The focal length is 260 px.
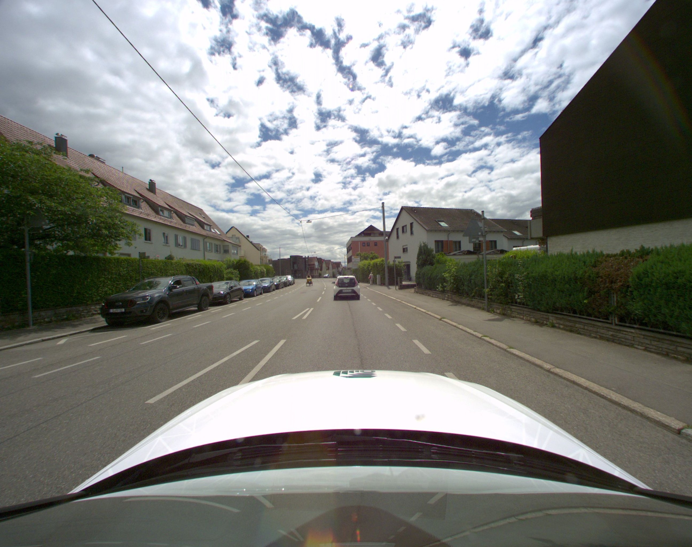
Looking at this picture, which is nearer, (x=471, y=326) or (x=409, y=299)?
(x=471, y=326)

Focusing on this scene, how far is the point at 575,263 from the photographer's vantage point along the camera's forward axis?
590 cm

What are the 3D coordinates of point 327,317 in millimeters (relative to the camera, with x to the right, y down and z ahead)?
(-833, 1621, 9230)

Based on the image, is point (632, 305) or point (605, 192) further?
point (605, 192)

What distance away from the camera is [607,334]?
5.05 m

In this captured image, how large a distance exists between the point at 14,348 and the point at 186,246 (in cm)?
3006

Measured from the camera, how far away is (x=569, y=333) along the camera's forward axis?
562 cm

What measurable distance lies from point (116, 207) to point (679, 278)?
1930cm

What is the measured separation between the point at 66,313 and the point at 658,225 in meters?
21.0

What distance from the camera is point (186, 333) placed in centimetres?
742

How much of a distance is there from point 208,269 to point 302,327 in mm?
17759

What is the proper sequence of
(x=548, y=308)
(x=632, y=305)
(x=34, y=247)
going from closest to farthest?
(x=632, y=305) < (x=548, y=308) < (x=34, y=247)

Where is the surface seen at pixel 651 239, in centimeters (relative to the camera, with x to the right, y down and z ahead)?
(944, -102, 814)

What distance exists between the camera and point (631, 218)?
8.45 metres

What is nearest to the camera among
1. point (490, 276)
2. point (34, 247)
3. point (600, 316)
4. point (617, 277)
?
point (617, 277)

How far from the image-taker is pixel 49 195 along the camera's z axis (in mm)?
9375

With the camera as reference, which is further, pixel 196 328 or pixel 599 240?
pixel 599 240

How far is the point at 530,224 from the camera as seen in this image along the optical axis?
11894mm

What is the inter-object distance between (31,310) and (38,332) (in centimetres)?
147

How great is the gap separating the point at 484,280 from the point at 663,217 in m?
5.19

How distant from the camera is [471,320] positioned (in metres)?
7.63

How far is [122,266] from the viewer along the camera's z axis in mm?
13127

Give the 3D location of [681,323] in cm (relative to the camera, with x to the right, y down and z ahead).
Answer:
(500, 77, 392)
